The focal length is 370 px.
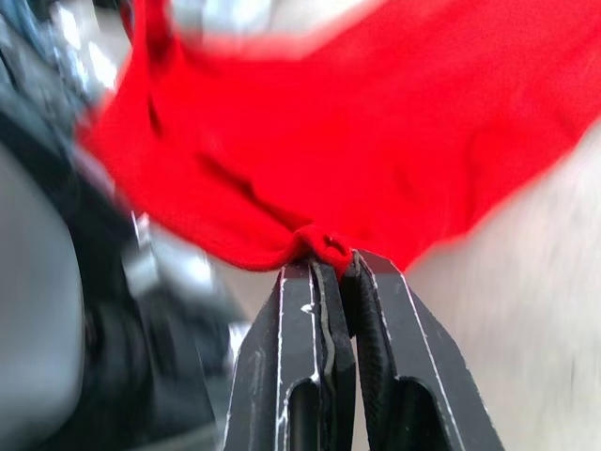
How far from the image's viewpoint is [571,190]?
0.166 meters

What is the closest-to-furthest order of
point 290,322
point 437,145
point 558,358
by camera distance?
point 290,322 < point 558,358 < point 437,145

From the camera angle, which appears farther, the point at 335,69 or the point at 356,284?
the point at 335,69

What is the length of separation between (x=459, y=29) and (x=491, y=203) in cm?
12.0

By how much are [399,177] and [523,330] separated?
8.1 centimetres

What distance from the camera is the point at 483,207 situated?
0.159 meters

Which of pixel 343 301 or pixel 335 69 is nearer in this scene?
pixel 343 301

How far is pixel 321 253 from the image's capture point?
0.078 metres

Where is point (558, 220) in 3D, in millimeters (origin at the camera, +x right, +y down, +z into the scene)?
(117, -2, 165)

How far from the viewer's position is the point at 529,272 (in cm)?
15.8

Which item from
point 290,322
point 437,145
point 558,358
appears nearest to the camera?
point 290,322

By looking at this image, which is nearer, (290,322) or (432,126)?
(290,322)

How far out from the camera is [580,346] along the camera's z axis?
13.8 centimetres

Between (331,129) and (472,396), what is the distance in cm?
15.2

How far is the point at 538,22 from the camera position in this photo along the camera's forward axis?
208mm

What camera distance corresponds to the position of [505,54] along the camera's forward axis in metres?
0.200

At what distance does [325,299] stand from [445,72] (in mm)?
180

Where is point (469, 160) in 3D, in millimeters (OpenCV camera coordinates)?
(79, -30, 172)

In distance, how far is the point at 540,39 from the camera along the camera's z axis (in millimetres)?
201

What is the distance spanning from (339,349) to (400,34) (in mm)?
222

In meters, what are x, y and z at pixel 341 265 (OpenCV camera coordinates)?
(0.009, 0.009, 0.078)

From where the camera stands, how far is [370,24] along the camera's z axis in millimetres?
244

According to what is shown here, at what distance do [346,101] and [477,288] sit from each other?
0.116 m
